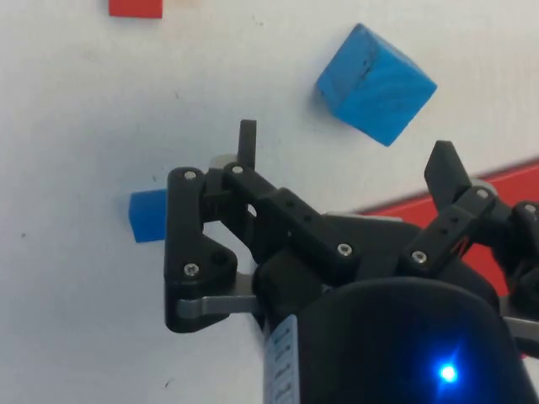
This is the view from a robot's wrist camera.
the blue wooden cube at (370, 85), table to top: 0.053m.
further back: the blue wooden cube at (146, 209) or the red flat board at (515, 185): The red flat board.
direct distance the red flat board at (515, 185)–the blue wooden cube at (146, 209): 0.305m.
